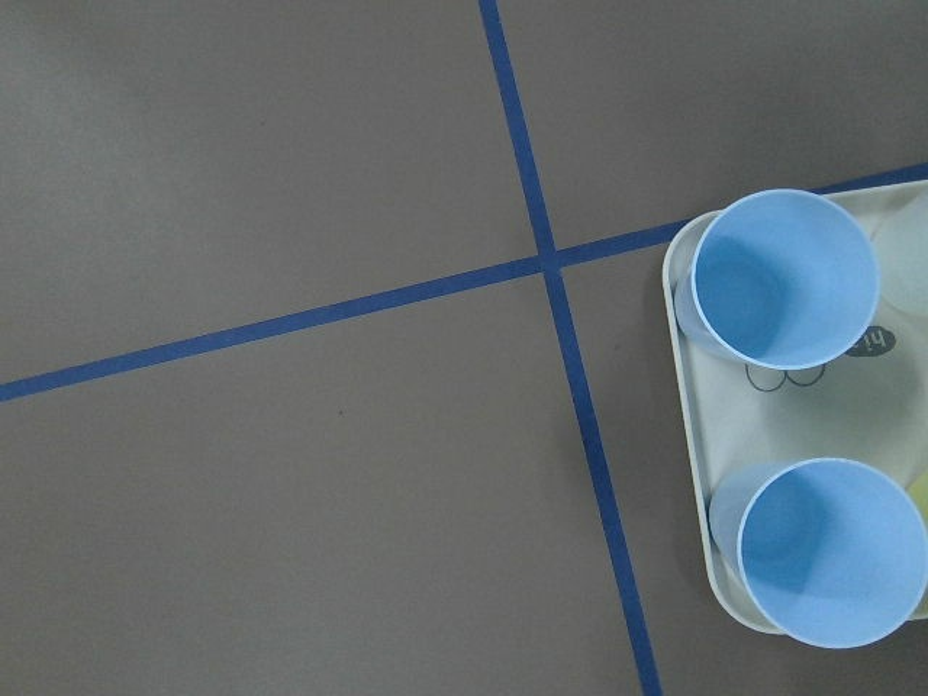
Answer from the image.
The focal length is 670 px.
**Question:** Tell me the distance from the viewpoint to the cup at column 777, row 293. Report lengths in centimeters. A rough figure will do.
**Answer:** around 35 centimeters

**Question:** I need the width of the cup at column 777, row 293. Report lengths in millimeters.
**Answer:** around 86 millimeters

